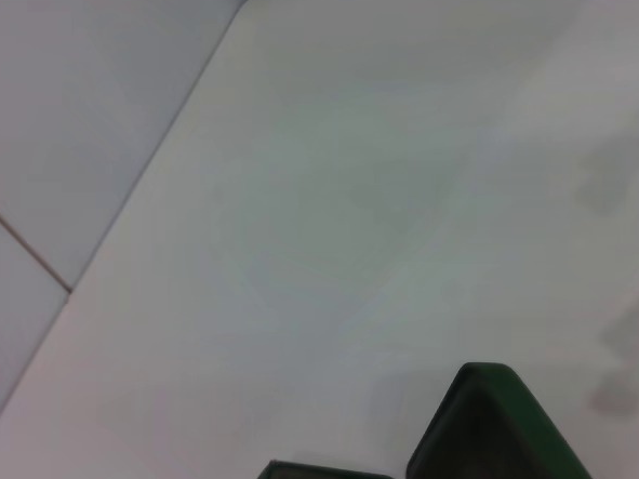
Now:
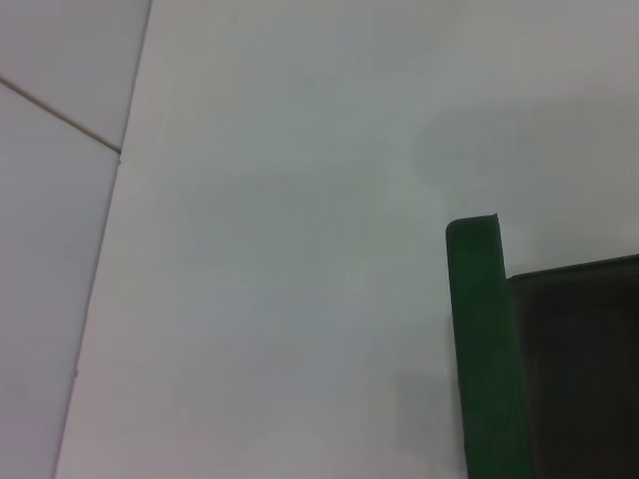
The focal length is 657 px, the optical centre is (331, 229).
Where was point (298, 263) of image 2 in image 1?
[220, 429]
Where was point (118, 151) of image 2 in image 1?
[69, 291]
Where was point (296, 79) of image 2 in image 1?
[262, 252]
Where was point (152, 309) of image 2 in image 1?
[50, 458]
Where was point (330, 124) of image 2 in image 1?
[284, 297]
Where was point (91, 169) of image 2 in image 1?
[36, 301]
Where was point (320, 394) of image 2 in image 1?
out of view
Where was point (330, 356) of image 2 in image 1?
out of view
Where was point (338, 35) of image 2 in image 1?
[309, 220]
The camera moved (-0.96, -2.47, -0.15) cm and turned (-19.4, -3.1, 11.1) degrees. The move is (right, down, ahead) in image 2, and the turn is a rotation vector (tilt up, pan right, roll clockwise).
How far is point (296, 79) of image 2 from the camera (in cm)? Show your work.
Match in image 1: (262, 252)
Lens distortion: small
Corrected for the turn = (262, 252) rotated by (19.4, 3.1, -11.1) degrees = (279, 35)
Shift in y = 35 − 79 = -44 px
Pixels from centre = 35 − 229 = -194 px
Depth = (focal length × move down − pixels from centre × move ahead) / shift = (657 × (-2.47) − (-194) × (-0.15)) / (-44) = (-1622.79 − 29.1) / (-44) = -1651.89 / (-44) = 37.5 cm
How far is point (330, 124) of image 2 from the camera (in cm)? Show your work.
Match in image 1: (284, 297)
Lens distortion: small
Corrected for the turn = (284, 297) rotated by (19.4, 3.1, -11.1) degrees = (311, 77)
Shift in y = 77 − 124 = -47 px
Pixels from centre = 77 − 229 = -152 px
Depth = (focal length × move down − pixels from centre × move ahead) / shift = (657 × (-2.47) − (-152) × (-0.15)) / (-47) = (-1622.79 − 22.8) / (-47) = -1645.59 / (-47) = 35.0 cm
